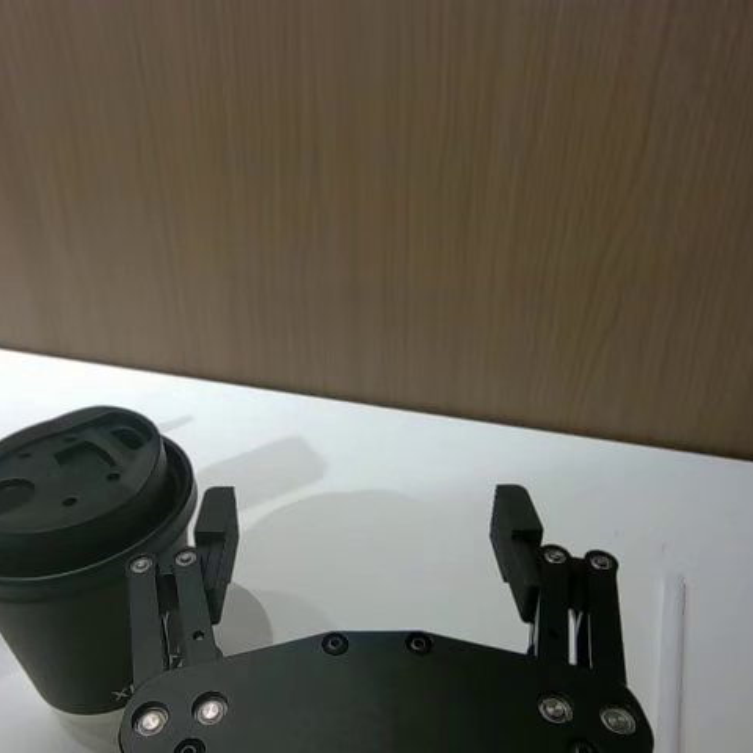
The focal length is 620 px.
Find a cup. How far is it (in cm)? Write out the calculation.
Pixel: (58, 629)
Endpoints: (14, 653), (109, 406)
Span in pixels = √((109 - 14)² + (653 - 406)²) = 265 px
Physical span ≈ 9.4 cm
Depth = focal length × physical span / span in pixels = 620 × 9.4 / 265 = 22.0 cm
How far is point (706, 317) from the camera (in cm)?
35.9
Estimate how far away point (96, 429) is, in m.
0.239
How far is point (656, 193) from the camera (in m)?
0.338
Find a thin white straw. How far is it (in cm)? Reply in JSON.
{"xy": [669, 661], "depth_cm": 26.4}
